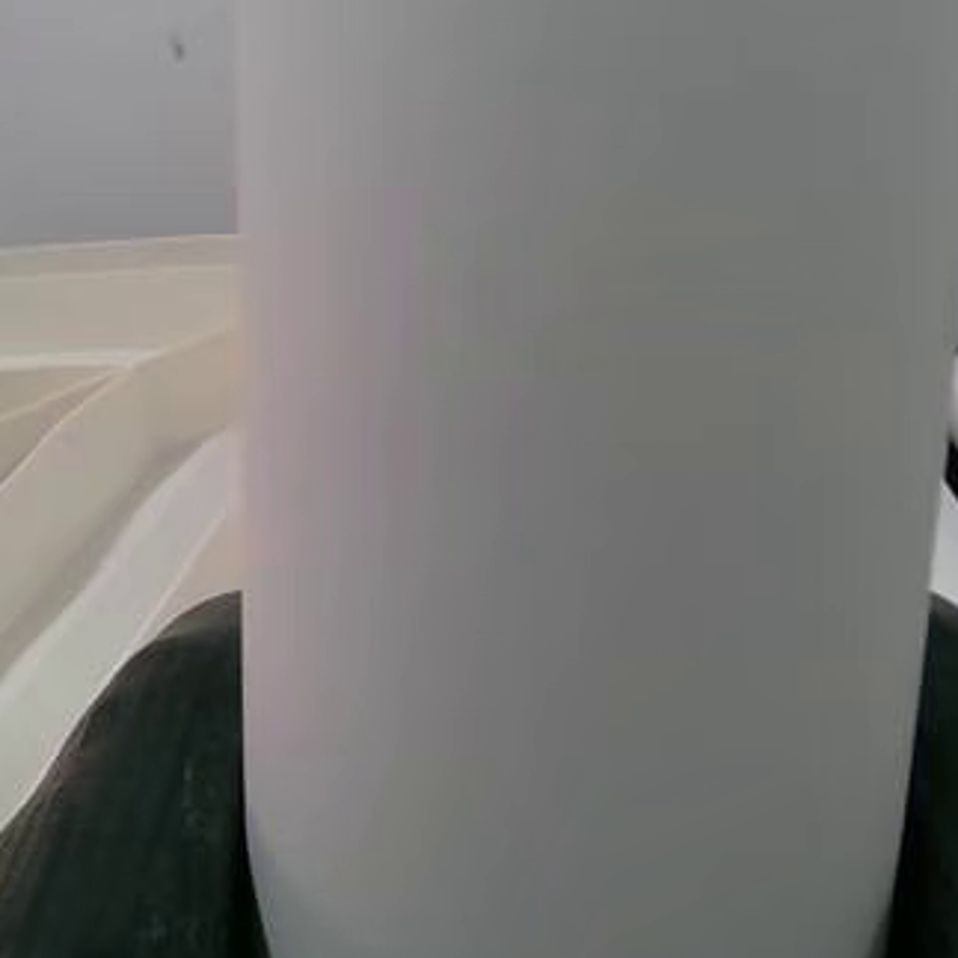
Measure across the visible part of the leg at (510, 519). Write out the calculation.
True size ≈ 3.4 cm
Edges: (250, 519), (935, 519)
Size in the image = 935 - 250 = 685 px
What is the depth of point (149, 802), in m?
0.061
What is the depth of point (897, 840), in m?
0.062
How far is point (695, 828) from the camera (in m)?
0.055
